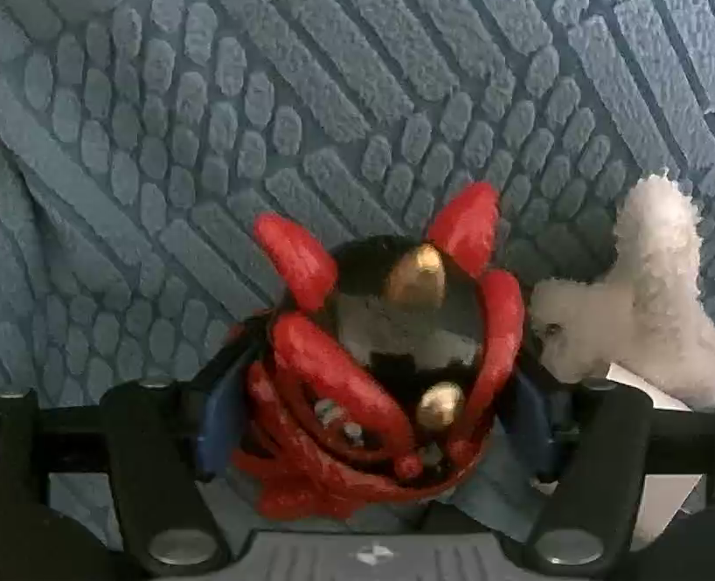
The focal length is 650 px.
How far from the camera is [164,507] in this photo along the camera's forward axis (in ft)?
0.240

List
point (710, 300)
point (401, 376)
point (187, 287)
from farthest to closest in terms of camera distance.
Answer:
1. point (710, 300)
2. point (187, 287)
3. point (401, 376)

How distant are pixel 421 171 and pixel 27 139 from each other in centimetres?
10.6

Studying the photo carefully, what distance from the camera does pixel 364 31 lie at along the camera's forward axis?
14.3 cm

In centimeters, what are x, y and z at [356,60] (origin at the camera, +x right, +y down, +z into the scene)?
(0.0, -5.4, 14.8)

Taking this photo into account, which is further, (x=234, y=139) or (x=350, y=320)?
(x=234, y=139)

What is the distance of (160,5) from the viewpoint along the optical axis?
0.441 feet

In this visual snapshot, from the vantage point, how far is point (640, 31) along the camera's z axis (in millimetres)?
139

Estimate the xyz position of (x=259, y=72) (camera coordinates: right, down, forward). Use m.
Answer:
(-0.024, -0.052, 0.151)

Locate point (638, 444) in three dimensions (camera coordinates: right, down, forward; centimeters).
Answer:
(3.9, 2.2, 8.4)

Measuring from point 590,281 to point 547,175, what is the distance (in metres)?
0.051

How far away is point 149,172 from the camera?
169mm

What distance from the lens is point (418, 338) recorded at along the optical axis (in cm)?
12.6

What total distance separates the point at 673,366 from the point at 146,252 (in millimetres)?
162

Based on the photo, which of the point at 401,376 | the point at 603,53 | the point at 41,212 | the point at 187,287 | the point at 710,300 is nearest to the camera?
the point at 401,376

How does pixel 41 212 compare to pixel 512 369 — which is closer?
pixel 512 369

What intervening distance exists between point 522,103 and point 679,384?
0.106m

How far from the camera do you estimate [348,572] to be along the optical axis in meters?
0.062

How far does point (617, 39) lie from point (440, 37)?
0.144 feet

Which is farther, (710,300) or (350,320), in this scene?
(710,300)

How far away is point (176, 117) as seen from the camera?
6.23 inches

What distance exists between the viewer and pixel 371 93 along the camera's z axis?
155mm

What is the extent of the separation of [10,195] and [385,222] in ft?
0.347
